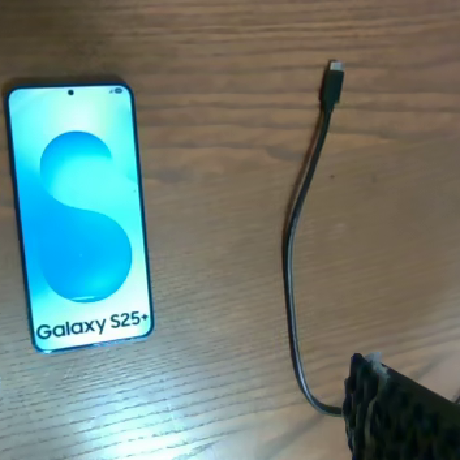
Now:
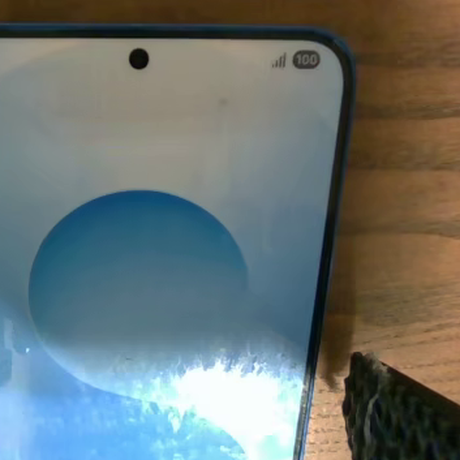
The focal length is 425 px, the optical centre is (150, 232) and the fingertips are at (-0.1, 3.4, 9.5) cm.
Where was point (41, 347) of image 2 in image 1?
[46, 189]
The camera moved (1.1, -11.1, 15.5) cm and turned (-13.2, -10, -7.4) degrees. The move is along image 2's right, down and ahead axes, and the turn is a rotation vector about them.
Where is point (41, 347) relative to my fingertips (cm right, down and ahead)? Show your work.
Match in image 1: (46, 189)
Lens distortion: small
With the camera's turn undone = (46, 189) rotated by (13.2, 10, 7.4) degrees = (132, 80)
Shift in y = 80 − 347 = -267 px
Pixels from centre = 80 − 232 = -152 px
Depth = (focal length × move down − pixels from centre × move ahead) ÷ shift = (425 × (-11.1) − (-152) × 15.5) ÷ (-267) = (-4717.5 − (-2356)) ÷ (-267) = -2361.5 ÷ (-267) = 8.8 cm
Right of the camera = (x − centre x) × depth ÷ focal length = (41 − 150) × 8.8 ÷ 425 = -2.3 cm
Down from the camera = (y − centre y) × depth ÷ focal length = (347 − 232) × 8.8 ÷ 425 = 2.4 cm
From the fingertips = (right, down, depth) − fingertips = (-2.3, 2.4, 8.8) − (-0.1, 3.4, 9.5) = (-2.2, -1.0, -0.7) cm
Would closing now pinch that exact spot? maybe
